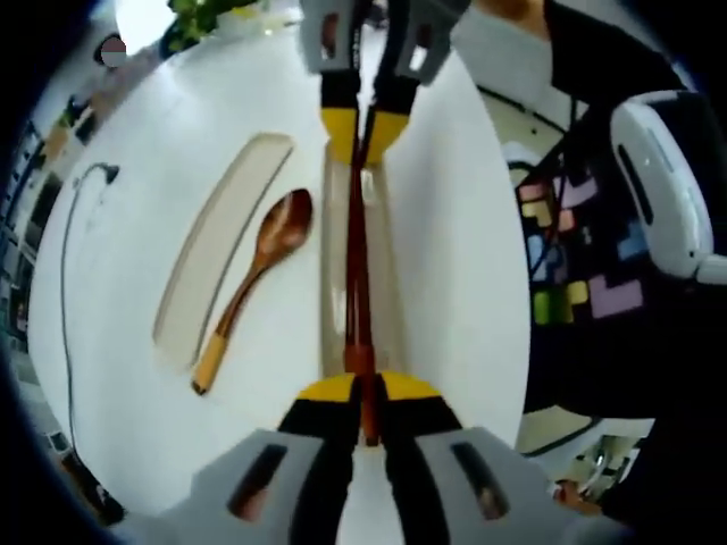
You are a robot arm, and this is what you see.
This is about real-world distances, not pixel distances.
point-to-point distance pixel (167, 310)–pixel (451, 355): 23 cm
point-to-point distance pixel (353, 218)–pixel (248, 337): 11 cm
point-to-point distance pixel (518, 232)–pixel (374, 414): 20 cm
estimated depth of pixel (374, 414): 11 cm
